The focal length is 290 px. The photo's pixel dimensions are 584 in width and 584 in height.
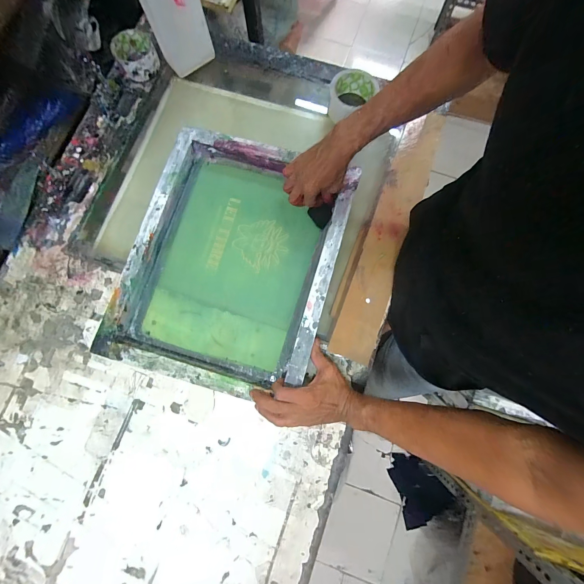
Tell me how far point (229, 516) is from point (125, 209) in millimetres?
598

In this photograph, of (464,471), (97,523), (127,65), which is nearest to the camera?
(464,471)

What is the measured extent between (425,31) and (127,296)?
2.075 meters

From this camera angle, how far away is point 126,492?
1.546 feet

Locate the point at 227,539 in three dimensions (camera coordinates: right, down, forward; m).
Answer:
(-0.102, 0.394, 0.458)

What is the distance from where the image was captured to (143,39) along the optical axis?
59.8cm

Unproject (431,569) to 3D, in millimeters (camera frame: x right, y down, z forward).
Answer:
(509, 1014, 1049)

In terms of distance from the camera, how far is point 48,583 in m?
0.442

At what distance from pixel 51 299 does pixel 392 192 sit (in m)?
0.674

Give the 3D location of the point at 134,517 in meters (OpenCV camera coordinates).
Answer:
(-0.254, 0.363, 0.463)

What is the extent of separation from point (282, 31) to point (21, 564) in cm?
203.6

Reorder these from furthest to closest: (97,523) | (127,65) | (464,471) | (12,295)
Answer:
(127,65) → (12,295) → (97,523) → (464,471)

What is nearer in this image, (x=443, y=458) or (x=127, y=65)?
(x=443, y=458)

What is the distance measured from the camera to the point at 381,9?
1667 millimetres

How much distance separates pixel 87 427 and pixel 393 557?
123.7 centimetres

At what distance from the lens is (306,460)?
0.481m

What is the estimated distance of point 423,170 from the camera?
56.8 cm

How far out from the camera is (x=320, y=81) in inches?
24.19

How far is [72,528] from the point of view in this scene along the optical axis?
1.506ft

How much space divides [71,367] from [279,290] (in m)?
0.393

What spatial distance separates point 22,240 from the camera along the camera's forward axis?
546 mm

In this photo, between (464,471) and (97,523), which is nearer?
(464,471)

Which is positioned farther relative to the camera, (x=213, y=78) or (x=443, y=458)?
(x=213, y=78)
